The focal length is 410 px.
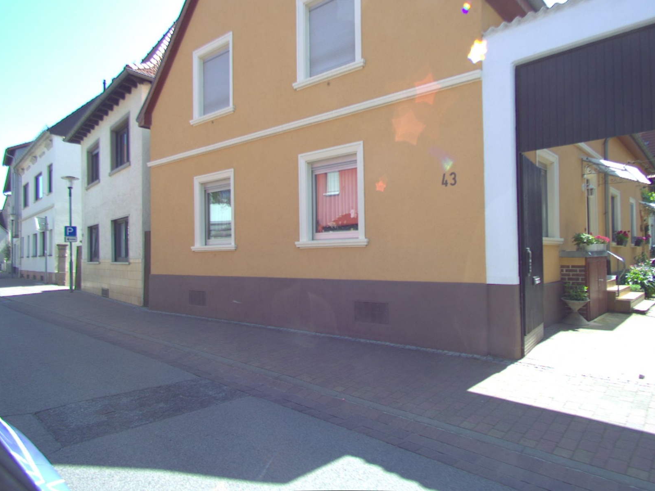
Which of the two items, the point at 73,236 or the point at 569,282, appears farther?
the point at 73,236

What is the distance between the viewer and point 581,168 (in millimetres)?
5025

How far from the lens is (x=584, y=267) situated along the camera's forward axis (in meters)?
7.93

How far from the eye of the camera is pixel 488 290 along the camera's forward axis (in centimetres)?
566

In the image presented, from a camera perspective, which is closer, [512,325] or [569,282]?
[512,325]

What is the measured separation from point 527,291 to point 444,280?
3.80 ft

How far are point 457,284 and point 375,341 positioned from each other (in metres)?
1.67

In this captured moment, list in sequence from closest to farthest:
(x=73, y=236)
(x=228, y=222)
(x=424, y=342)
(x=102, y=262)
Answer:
(x=424, y=342), (x=228, y=222), (x=102, y=262), (x=73, y=236)

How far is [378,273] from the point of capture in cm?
681

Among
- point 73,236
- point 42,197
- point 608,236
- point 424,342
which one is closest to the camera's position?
point 424,342

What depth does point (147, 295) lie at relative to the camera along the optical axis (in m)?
11.7

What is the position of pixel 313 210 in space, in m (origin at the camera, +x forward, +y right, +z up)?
(8.04, -0.27, 0.66)

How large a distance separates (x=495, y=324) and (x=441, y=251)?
1269 millimetres

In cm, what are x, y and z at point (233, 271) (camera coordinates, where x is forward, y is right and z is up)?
(917, -206, -57)

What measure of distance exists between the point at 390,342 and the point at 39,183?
95.5 feet

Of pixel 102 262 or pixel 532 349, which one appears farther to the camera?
pixel 102 262

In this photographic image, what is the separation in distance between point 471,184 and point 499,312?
71.6 inches

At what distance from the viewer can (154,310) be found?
436 inches

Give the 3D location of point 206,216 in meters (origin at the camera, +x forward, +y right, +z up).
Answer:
(10.18, -2.97, 0.70)

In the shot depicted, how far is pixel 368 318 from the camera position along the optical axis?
6840 millimetres

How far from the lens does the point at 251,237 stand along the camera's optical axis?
8.82 metres

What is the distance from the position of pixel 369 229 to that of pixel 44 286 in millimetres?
22499

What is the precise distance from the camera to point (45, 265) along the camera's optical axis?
81.6 ft
